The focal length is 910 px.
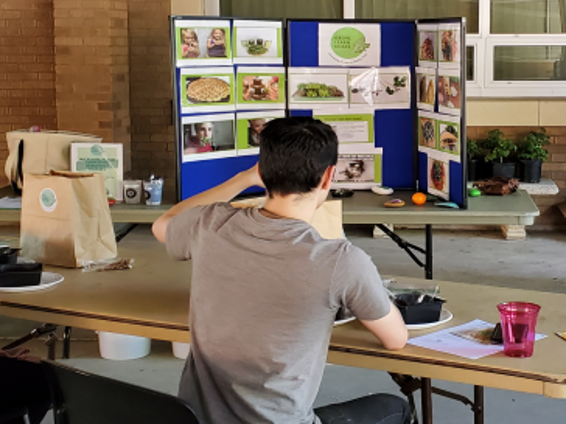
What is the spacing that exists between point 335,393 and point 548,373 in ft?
7.00

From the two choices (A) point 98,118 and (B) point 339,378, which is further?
(A) point 98,118

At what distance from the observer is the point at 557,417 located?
391cm

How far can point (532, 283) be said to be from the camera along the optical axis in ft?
19.6

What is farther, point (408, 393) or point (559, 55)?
point (559, 55)

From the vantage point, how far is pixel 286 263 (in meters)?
2.20

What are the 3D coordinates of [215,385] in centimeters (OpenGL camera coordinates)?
(-16, -42, -231)

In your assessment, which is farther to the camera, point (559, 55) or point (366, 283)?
point (559, 55)

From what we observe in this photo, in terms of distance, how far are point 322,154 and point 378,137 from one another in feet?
9.07

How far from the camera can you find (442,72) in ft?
15.0

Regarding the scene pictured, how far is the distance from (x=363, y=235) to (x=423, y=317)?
514 cm

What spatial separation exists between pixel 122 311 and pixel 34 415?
49cm

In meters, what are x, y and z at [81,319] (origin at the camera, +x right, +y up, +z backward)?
(-0.62, -0.33, -3.00)

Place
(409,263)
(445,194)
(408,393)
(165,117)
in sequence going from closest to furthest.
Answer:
(408,393) → (445,194) → (409,263) → (165,117)

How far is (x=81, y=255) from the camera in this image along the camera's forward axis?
11.7ft

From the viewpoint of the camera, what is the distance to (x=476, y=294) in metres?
3.05

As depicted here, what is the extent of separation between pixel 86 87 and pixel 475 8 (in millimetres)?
3241

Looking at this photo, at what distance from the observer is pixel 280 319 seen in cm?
221

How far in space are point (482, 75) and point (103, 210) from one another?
470cm

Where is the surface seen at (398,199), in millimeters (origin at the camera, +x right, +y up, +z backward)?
(615, 65, -4812)

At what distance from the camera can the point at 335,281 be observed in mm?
2187

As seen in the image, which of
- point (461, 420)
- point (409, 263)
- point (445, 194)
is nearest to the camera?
point (461, 420)

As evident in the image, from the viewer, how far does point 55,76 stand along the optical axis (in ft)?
25.3
